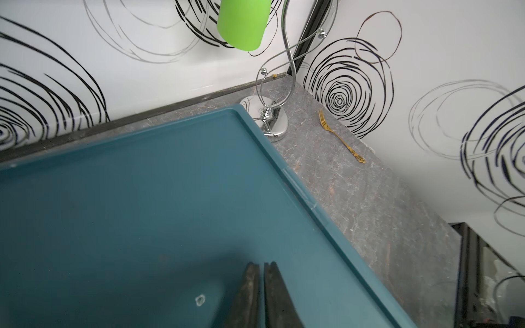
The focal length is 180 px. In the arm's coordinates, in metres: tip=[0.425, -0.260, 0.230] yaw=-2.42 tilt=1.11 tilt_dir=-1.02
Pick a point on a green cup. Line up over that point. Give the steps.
Green cup: at (243, 15)
Going straight down, the gripper lands at: (256, 271)
Error right in the picture ≈ -0.025 m
Error up in the picture ≈ 0.329 m
Picture right, in the arm's axes = (cos(yaw), sin(yaw)) = (cos(-2.42), sin(-2.42)) = (-0.751, -0.661)
Picture up, in the arm's axes = (-sin(yaw), cos(yaw)) = (0.661, -0.751)
Move = error right · picture right + error up · picture up = -0.025 · (-0.751, -0.661) + 0.329 · (0.661, -0.751) = (0.236, -0.231) m
Target = tip + move = (0.425, -0.260) + (0.236, -0.231) = (0.661, -0.491) m
Length of the move = √(0.236² + (-0.231)²) = 0.330 m
Lined up before the move (within 0.02 m)? 0.330 ≥ 0.02, so no
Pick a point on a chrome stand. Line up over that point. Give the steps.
Chrome stand: at (267, 113)
Going straight down, the gripper lands at: (256, 271)
Error right in the picture ≈ 0.085 m
Error up in the picture ≈ 0.372 m
Picture right, in the arm's axes = (cos(yaw), sin(yaw)) = (cos(-2.42), sin(-2.42)) = (-0.751, -0.661)
Picture up, in the arm's axes = (-sin(yaw), cos(yaw)) = (0.661, -0.751)
Move = error right · picture right + error up · picture up = 0.085 · (-0.751, -0.661) + 0.372 · (0.661, -0.751) = (0.182, -0.336) m
Target = tip + move = (0.425, -0.260) + (0.182, -0.336) = (0.607, -0.596) m
Length of the move = √(0.182² + (-0.336)²) = 0.382 m
Lined up before the move (within 0.02 m)? 0.382 ≥ 0.02, so no
